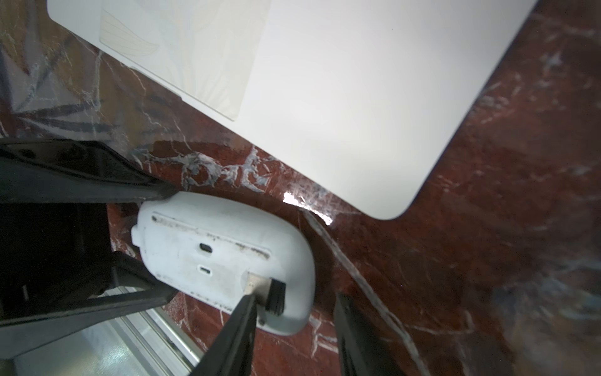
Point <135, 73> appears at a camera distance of 15.2 cm.
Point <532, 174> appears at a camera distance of 6.8 cm.
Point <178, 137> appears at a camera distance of 14.1 cm.
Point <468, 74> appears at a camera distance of 6.5 cm.
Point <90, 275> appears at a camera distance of 13.6 cm.
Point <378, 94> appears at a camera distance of 7.7 cm.
